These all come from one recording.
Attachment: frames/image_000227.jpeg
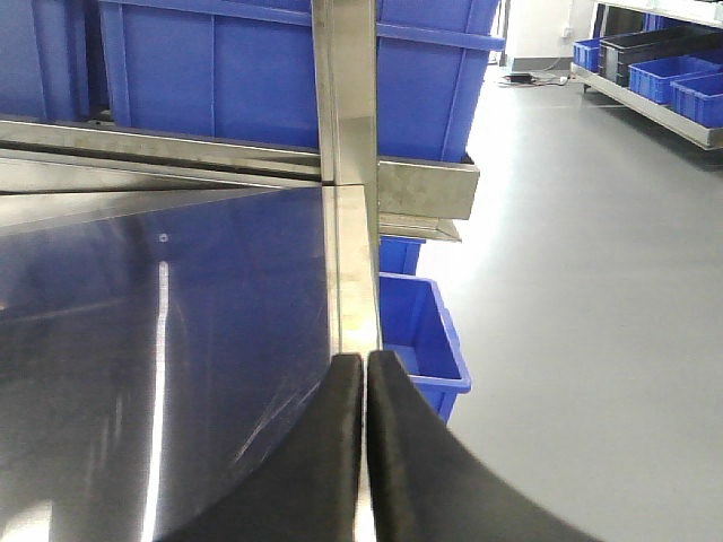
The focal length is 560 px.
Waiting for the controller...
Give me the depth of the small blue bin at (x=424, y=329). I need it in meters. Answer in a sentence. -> The depth is 1.23 m.
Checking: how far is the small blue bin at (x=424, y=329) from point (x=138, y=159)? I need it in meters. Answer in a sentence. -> My estimate is 0.75 m.
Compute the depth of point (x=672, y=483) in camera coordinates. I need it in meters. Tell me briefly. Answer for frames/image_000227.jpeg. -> About 1.21 m.
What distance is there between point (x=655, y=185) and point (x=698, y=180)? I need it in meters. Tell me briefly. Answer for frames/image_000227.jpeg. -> 0.25 m
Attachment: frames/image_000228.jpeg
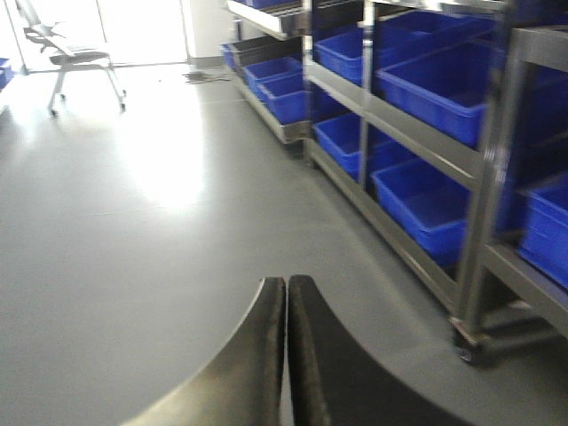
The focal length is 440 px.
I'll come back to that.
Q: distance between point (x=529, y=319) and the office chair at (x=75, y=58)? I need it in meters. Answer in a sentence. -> I get 3.37 m.
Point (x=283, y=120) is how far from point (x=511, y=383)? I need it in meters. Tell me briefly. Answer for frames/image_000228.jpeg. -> roughly 1.66 m
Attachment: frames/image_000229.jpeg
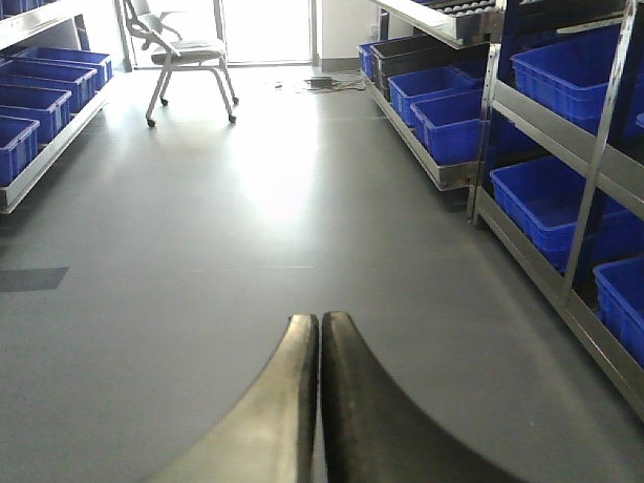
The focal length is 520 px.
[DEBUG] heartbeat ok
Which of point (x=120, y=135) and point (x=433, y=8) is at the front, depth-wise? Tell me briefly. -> Closer: point (x=433, y=8)
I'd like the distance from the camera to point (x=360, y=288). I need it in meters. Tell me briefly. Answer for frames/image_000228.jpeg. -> Approximately 1.55 m.
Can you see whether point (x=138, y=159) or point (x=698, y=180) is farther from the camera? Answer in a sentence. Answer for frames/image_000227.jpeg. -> Point (x=698, y=180) is deeper.
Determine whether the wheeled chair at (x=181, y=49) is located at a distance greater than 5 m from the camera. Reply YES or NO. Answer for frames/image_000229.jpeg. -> NO
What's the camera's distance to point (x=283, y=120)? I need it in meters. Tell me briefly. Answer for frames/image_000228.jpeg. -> About 2.43 m from the camera.
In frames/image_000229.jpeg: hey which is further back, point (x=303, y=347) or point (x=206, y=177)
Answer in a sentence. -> It's point (x=206, y=177).
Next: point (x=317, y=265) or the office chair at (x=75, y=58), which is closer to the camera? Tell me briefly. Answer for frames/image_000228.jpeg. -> Point (x=317, y=265), it seems.
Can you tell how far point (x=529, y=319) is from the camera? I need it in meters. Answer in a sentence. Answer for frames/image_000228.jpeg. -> It's roughly 1.39 m from the lens.
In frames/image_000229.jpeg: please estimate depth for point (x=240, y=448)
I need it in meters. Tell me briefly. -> Somewhere near 0.07 m.
